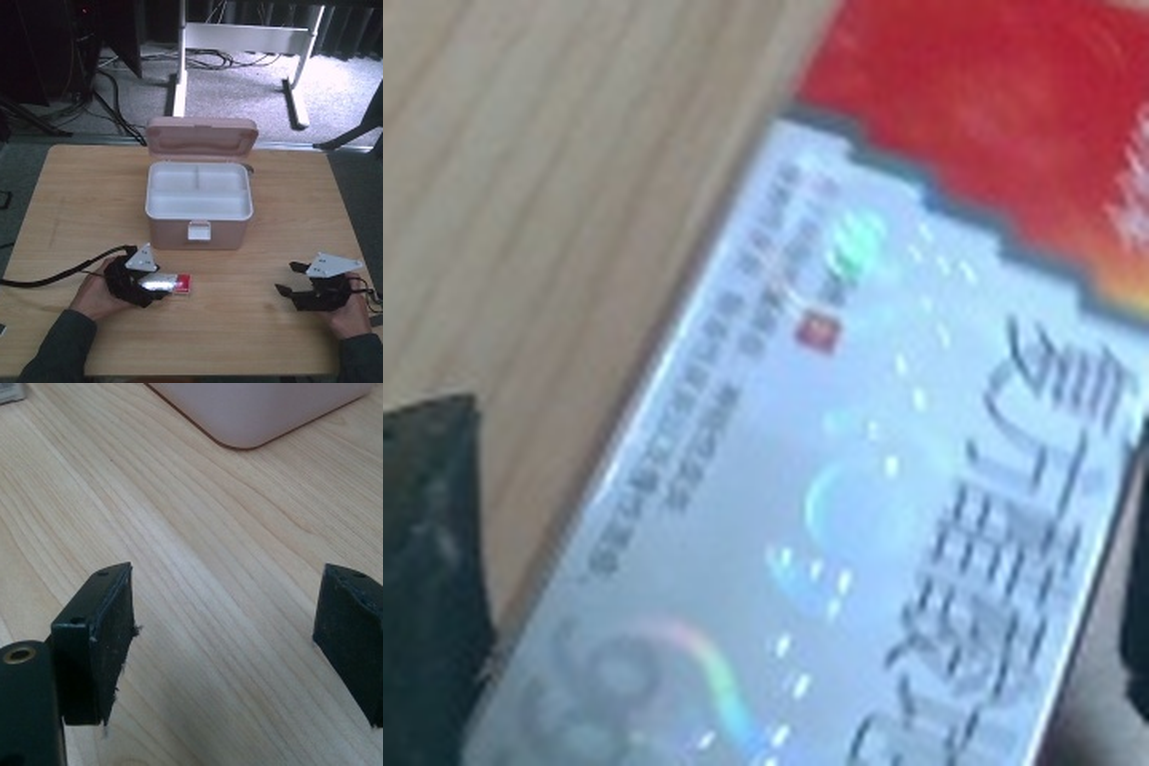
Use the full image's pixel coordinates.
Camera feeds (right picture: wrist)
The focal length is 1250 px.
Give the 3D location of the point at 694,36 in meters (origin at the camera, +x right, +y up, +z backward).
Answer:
(-0.009, 0.041, -0.150)

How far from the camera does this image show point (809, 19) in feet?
0.496

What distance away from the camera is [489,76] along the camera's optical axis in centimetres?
14.6

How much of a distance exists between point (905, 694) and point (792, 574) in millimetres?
12

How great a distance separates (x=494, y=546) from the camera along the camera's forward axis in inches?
4.63

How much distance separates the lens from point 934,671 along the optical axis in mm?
92

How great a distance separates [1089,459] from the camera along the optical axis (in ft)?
0.289

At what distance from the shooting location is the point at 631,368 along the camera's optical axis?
0.129 metres

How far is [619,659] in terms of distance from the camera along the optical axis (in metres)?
0.088

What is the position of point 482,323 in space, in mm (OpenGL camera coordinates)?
(-30, 6, -131)

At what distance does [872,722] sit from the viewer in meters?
0.090

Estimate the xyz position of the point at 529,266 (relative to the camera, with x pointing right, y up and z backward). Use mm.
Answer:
(-26, 13, -135)

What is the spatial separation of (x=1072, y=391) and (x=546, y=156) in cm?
7.2

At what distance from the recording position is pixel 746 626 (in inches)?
3.68
